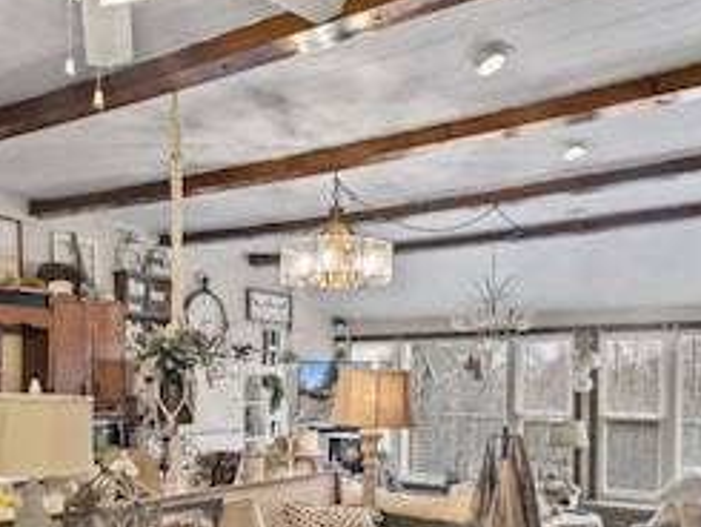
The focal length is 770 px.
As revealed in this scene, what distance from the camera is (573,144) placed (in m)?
4.61

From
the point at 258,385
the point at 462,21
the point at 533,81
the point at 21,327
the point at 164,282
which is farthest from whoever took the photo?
the point at 258,385

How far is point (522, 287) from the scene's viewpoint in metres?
7.93

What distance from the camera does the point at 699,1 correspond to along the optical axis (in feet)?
9.83

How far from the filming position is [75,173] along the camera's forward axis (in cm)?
485

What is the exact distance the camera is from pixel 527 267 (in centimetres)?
772

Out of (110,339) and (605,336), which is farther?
(605,336)

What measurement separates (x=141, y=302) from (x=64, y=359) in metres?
1.19

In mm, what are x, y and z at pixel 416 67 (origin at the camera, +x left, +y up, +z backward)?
(-253, 792, -3440)

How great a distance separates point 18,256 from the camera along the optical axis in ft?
17.8

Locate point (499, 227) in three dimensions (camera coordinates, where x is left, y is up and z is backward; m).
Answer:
(-1.22, 0.25, -6.80)

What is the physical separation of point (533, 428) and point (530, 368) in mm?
640

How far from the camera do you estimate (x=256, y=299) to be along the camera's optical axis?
7833 millimetres

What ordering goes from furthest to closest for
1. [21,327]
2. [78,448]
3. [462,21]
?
[21,327]
[462,21]
[78,448]

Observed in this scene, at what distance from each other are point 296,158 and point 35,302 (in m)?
2.09

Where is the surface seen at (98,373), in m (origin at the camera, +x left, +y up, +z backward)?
(1.88, -0.83, -5.47)

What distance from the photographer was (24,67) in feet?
10.6

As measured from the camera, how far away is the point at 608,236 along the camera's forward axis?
716 cm

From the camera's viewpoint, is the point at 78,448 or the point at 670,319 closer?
the point at 78,448

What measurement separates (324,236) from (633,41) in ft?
6.32

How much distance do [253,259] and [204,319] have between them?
0.97 meters

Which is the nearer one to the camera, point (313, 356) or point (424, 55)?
point (424, 55)

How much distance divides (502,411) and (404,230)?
2630 millimetres
